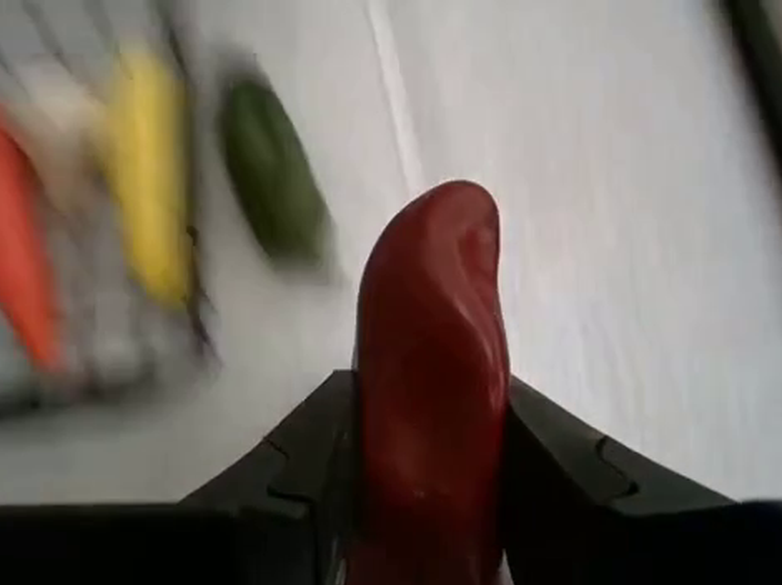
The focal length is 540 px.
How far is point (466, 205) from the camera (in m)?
0.10
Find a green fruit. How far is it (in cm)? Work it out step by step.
Position in the image: (277, 190)
Edges: (234, 81), (303, 259)
Size in pixels = √((303 − 234)² + (259 − 81)²) = 191 px
True size ≈ 9.4 cm
Depth = focal length × true size / size in pixels = 540 × 9.4 / 191 = 26.6 cm
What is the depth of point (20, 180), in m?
0.25
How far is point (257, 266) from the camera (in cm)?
28.1
